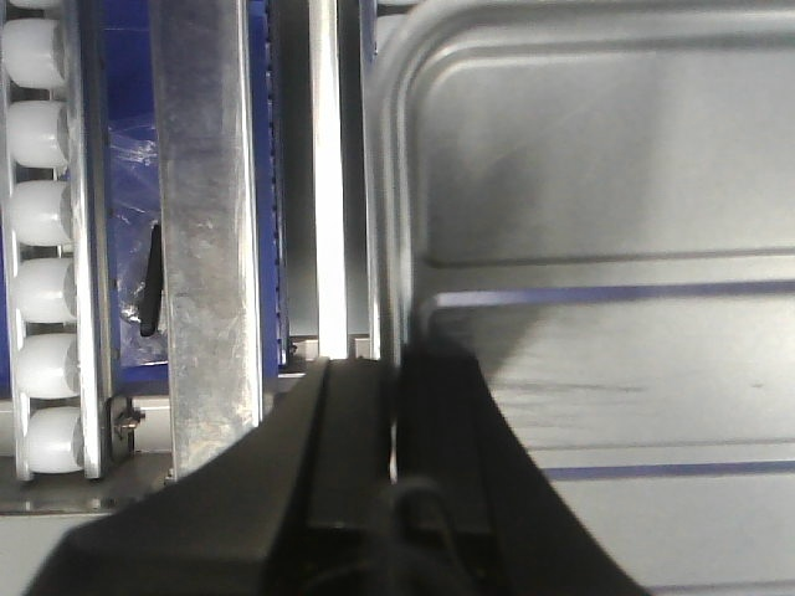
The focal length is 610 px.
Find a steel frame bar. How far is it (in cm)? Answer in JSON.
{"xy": [205, 237], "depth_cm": 24.4}
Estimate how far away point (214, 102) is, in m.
0.243
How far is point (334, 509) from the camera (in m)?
0.075
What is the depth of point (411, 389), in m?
0.099
